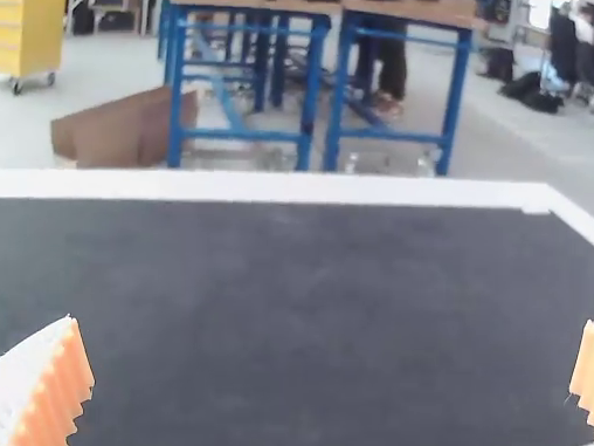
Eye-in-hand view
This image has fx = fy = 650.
- How far off is the spot at [19, 219] from the spot at [421, 8] (feet)? A rough figure will do. Don't use digits.
- Six feet
- How far into the scene is the spot at [421, 8], counting from the camera (feet)? A rough figure will do. Don't use digits.
- Eight feet
- Please report the distance between the lens and the spot at [19, 219]. I need it in feet. A rough figure will do. Don't use digits.
- Three feet
- ok so the spot at [374, 206] and the spot at [379, 350], which one is further away from the camera in this shot
- The spot at [374, 206]
- How far away does the spot at [129, 11] sit from the point where this was shot (feet)? A rough figure will do. Don't use digits.
- Fifteen feet
